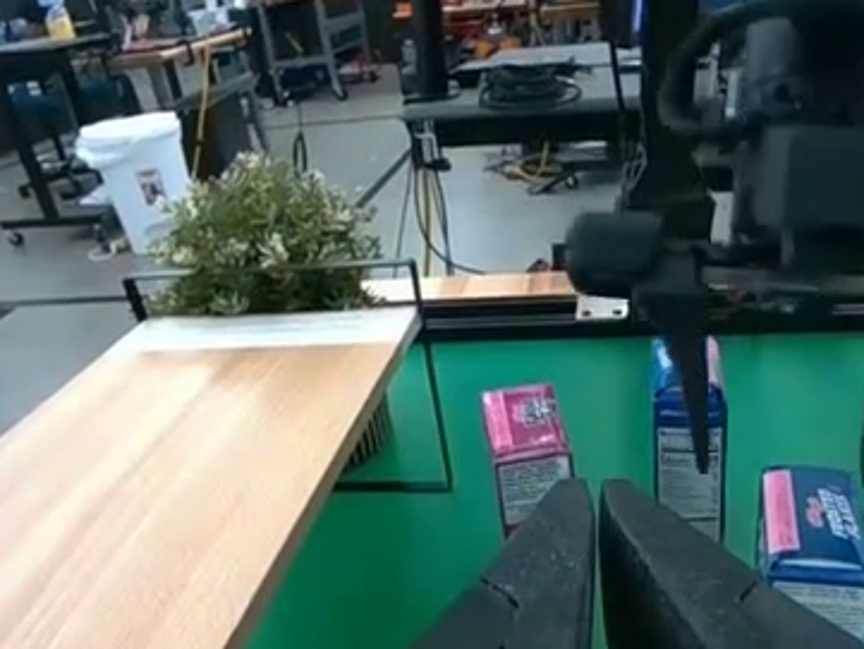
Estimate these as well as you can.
**Do the fingers need to come up or go down in the wrist cam's view to aim at the blue box at column 812, row 523?**
Go down.

**Q: lateral offset of the blue box at column 812, row 523 from the end effector's fingertips.**
I'd say 0.110 m right.

**Find: distance between gripper tips and the pink Raisin Bran box at column 525, row 427.**
Around 0.304 m, I'd say.

**how far is the blue box at column 812, row 523 in front of gripper along the direction its pointing**
Roughly 0.188 m.

